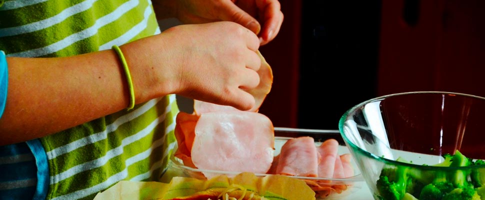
Find the depth of the broccoli floret at (459, 173). (in millimeters) Tell me briefly.
Maybe 770 millimeters.
